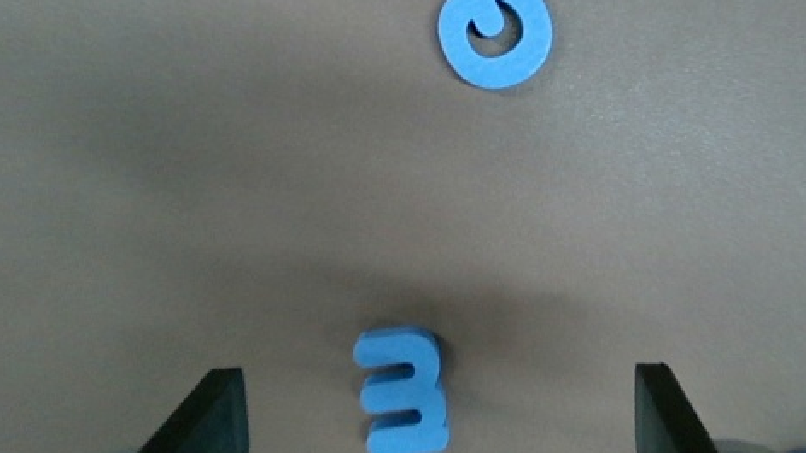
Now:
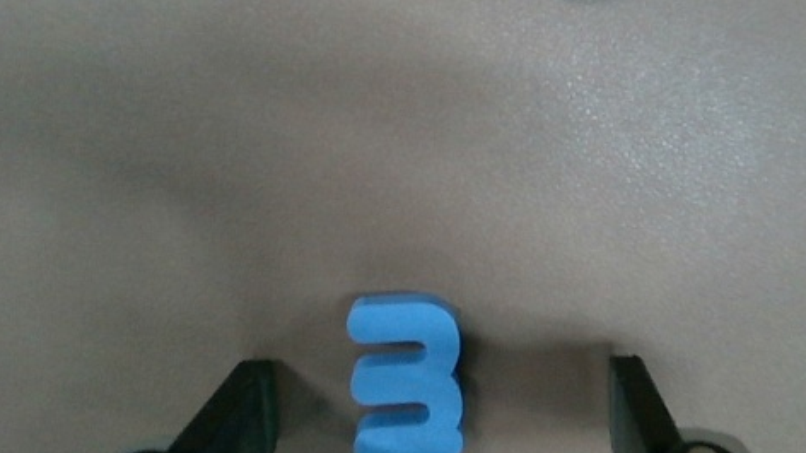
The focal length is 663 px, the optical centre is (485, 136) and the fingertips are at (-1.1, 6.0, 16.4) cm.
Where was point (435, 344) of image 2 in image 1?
[421, 364]
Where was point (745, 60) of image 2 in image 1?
[639, 133]
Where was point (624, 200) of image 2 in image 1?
[557, 231]
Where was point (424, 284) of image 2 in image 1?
[409, 314]
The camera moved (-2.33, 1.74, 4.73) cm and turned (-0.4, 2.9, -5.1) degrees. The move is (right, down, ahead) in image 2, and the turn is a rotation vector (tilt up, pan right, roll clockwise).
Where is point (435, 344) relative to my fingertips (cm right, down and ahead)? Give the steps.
Match in image 1: (421, 364)
Lens distortion: small
Without the rotation = (421, 364) rotated by (0.4, -2.9, 5.1) degrees = (367, 352)
Parallax in x = 367 − 435 = -68 px
Pixels from centre = 367 − 485 = -118 px
Depth = (focal length × move right − pixels from centre × move ahead) / parallax = (663 × (-2.33) − (-118) × 4.73) / (-68) = (-1544.79 − (-558.14)) / (-68) = -986.65 / (-68) = 14.5 cm
Right of the camera = (x − centre x) × depth / focal length = (435 − 485) × 14.5 / 663 = -1.1 cm
Down from the camera = (y − centre y) × depth / focal length = (344 − 136) × 14.5 / 663 = 4.5 cm
From the fingertips = (right, down, depth) − fingertips = (-1.1, 4.5, 14.5) − (-1.1, 6.0, 16.4) = (0.0, -1.5, -1.9) cm
If I closed now, would that point be between the fingertips? maybe
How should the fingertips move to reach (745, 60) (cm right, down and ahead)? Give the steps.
Match in image 1: (639, 133)
Lens distortion: small
Without the rotation = (639, 133) rotated by (0.4, -2.9, 5.1) degrees = (604, 141)
Parallax in x = 604 − 745 = -141 px
Pixels from centre = 604 − 485 = 119 px
Depth = (focal length × move right − pixels from centre × move ahead) / parallax = (663 × (-2.33) − 119 × 4.73) / (-141) = (-1544.79 − 562.87) / (-141) = -2107.66 / (-141) = 14.9 cm
Right of the camera = (x − centre x) × depth / focal length = (745 − 485) × 14.9 / 663 = 5.8 cm
Down from the camera = (y − centre y) × depth / focal length = (60 − 136) × 14.9 / 663 = -1.7 cm
From the fingertips = (right, down, depth) − fingertips = (5.8, -1.7, 14.9) − (-1.1, 6.0, 16.4) = (6.9, -7.7, -1.5) cm
If I closed now, would that point be between the fingertips? no
